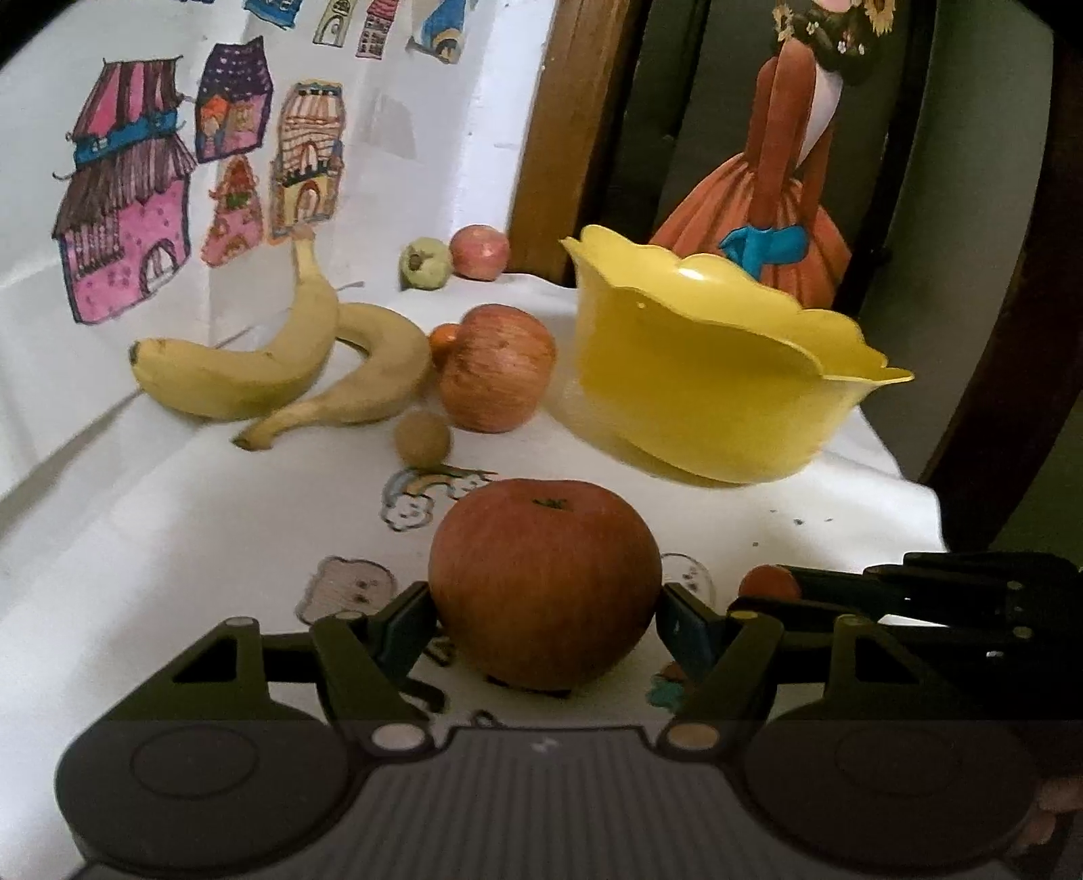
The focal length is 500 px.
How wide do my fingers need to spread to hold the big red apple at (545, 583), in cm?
6.5 cm or so.
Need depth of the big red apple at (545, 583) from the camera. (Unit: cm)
Roughly 12.3 cm.
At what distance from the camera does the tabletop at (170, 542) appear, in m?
0.158 m.
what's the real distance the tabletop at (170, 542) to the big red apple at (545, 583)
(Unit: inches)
Somewhere around 6.1 in.
